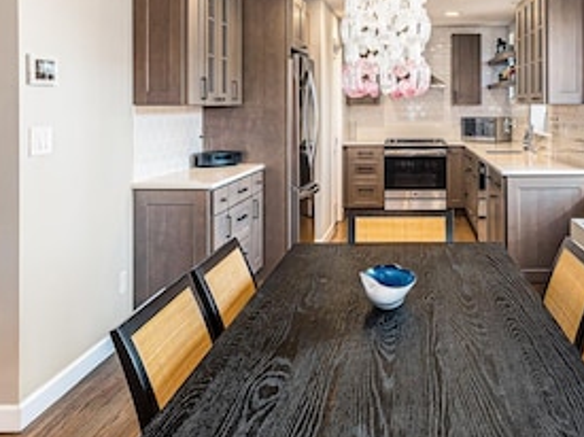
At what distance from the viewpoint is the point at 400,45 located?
2.34 meters

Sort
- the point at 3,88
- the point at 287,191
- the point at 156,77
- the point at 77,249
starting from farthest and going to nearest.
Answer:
1. the point at 287,191
2. the point at 156,77
3. the point at 77,249
4. the point at 3,88

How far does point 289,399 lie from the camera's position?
60.6 inches

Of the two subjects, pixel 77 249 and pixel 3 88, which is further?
pixel 77 249

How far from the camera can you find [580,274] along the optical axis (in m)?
2.27

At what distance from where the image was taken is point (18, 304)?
11.1ft

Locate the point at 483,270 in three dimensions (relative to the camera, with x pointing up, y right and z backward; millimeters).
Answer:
(-187, 690, -2671)

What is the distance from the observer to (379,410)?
147 centimetres

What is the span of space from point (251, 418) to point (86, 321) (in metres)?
2.79

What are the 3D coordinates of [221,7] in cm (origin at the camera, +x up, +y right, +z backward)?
(148, -48, -538)

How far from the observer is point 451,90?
9.42 metres

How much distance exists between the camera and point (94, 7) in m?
4.05

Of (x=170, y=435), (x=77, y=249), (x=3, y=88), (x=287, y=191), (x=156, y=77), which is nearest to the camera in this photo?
(x=170, y=435)

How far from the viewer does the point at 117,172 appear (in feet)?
14.6

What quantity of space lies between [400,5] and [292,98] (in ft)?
11.9

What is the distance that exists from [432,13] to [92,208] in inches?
191

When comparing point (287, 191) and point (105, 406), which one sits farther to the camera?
point (287, 191)

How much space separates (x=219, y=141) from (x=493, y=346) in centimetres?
447

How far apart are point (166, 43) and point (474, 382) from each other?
3.53 meters

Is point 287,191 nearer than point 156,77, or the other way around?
point 156,77

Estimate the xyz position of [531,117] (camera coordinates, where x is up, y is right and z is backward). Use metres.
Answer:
(1.01, 2.40, -7.33)

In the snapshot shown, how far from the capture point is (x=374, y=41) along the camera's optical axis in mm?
2341

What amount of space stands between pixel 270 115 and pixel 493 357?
4.36 metres
